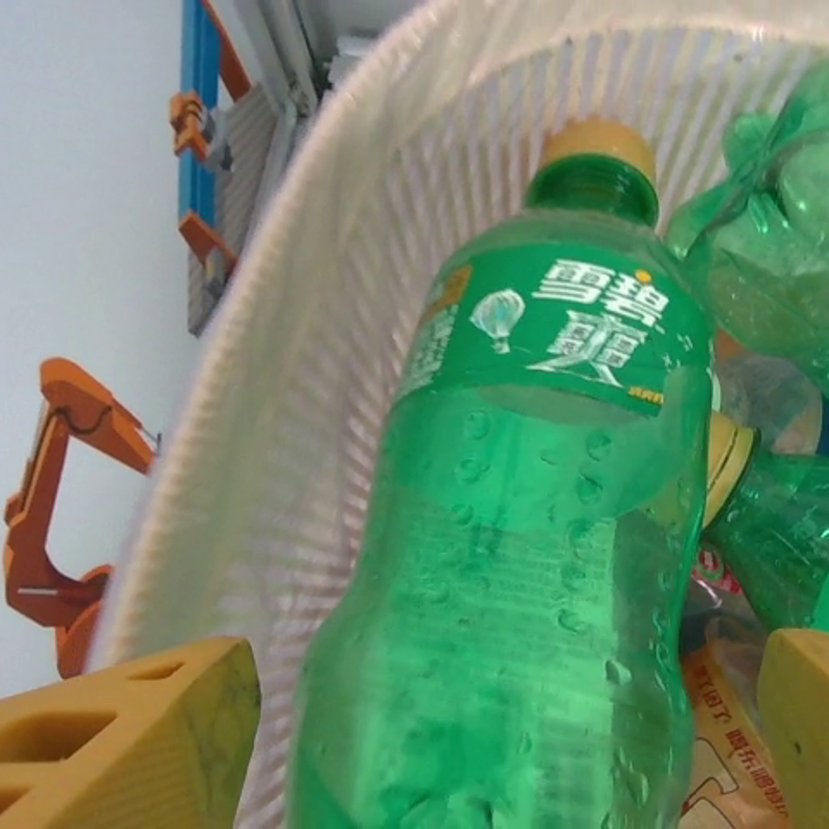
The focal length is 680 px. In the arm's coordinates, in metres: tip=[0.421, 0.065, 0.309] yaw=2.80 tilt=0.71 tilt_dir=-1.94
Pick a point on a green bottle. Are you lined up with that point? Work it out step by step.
Green bottle: pixel (520, 518)
Where the gripper would land if lowered straight down: (508, 665)
Gap right in the image: about 0.003 m
Gap up in the image: about 0.021 m
Image right, in the arm's axes = (cos(yaw), sin(yaw)) = (cos(2.80), sin(2.80)) = (-0.942, 0.335)
Image up, in the arm's axes = (-sin(yaw), cos(yaw)) = (-0.335, -0.942)
Move = gap right * image right + gap up * image up = 0.003 * (-0.942, 0.335) + 0.021 * (-0.335, -0.942) = (-0.010, -0.019) m
Goal = tip + move = (0.421, 0.065) + (-0.010, -0.019) = (0.411, 0.046) m
Length of the move = sqrt((-0.010)^2 + (-0.019)^2) = 0.021 m
Lined up (within 0.02 m)? 0.021 >= 0.02, so no
